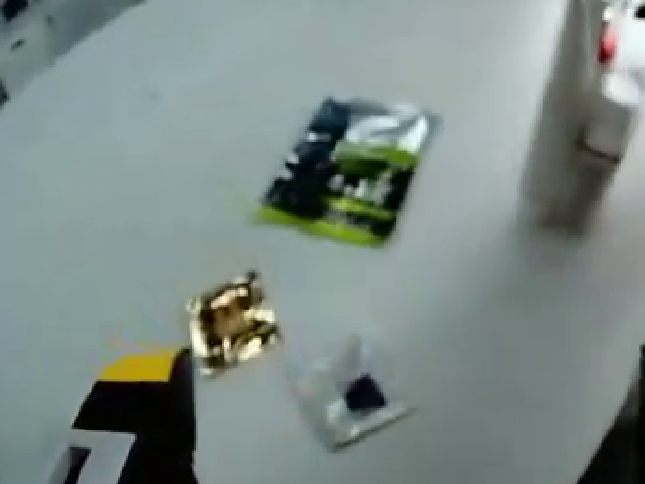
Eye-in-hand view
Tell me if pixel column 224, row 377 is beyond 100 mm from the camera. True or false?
true
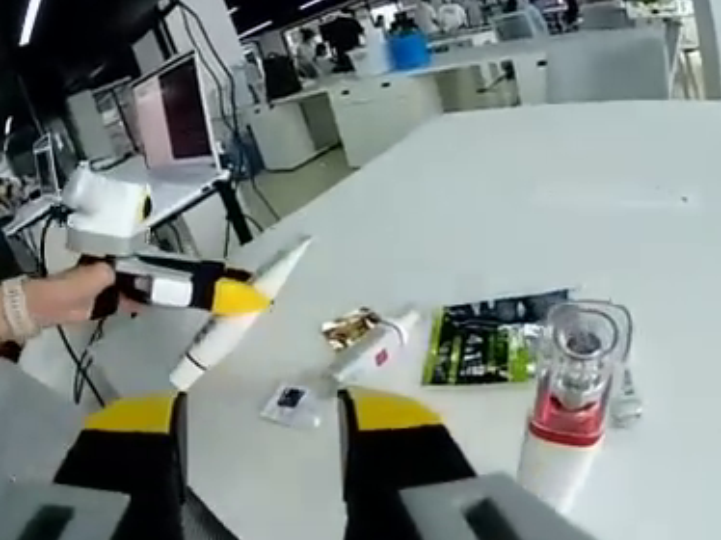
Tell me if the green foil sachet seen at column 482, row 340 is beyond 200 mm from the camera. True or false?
true
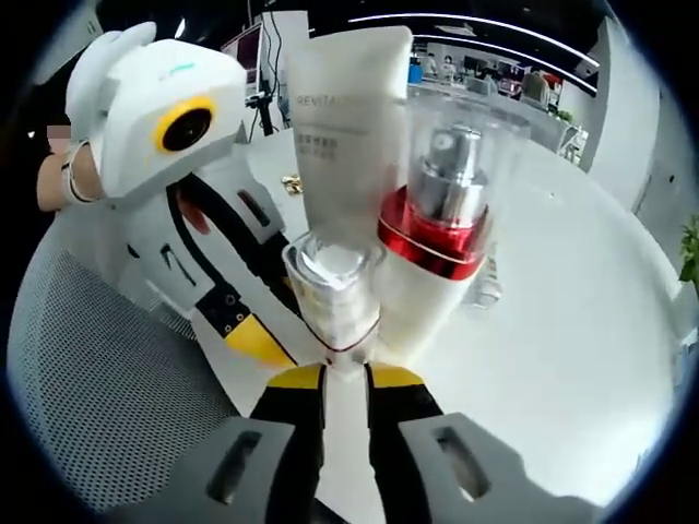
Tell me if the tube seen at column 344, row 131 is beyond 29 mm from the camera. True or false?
true
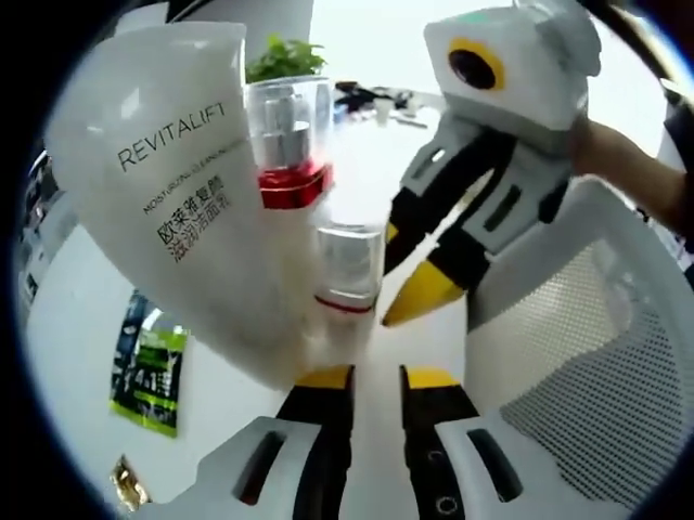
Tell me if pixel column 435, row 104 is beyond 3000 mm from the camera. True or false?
false
